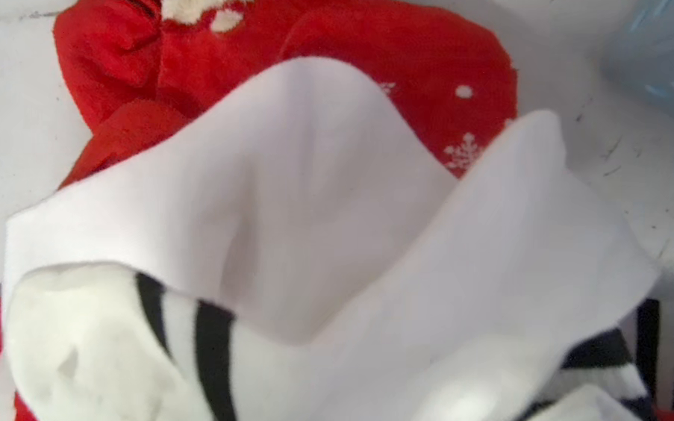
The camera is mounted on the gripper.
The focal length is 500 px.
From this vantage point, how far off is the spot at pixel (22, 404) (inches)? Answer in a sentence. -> Looking through the camera, the spot at pixel (22, 404) is about 8.4 in away.
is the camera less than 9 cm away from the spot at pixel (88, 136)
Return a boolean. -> False
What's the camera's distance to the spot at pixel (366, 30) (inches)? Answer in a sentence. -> From the viewpoint of this photo, the spot at pixel (366, 30) is 6.5 in away.
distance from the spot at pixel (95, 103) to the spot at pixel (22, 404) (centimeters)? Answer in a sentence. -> Going straight from the spot at pixel (95, 103) to the spot at pixel (22, 404) covers 13.6 cm.
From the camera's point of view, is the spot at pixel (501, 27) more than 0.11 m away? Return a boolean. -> True
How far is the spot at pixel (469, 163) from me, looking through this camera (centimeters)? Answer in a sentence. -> In this image, the depth of the spot at pixel (469, 163) is roughly 16.9 cm.
